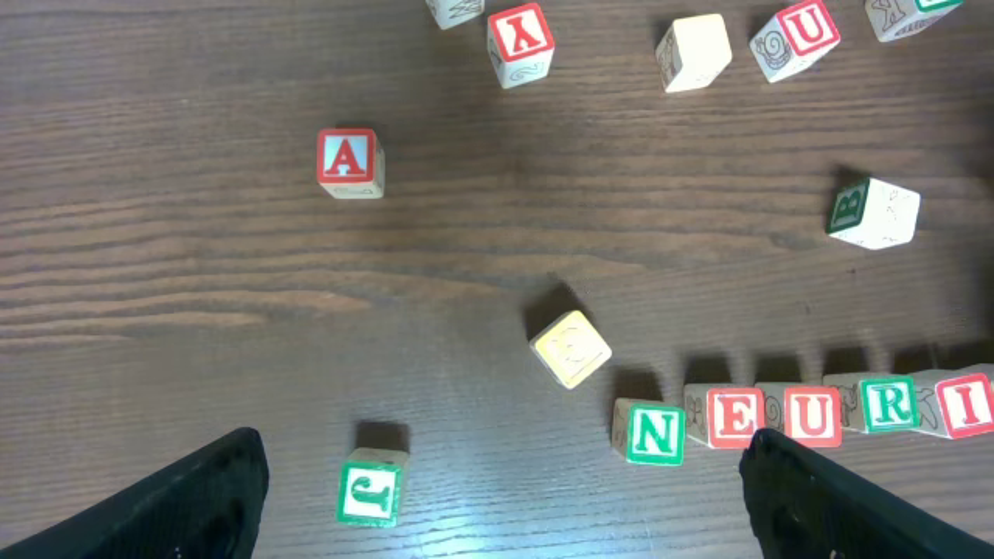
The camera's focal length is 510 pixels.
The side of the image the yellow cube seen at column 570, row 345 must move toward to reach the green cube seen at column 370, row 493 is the left.
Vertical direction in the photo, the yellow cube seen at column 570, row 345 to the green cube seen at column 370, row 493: down.
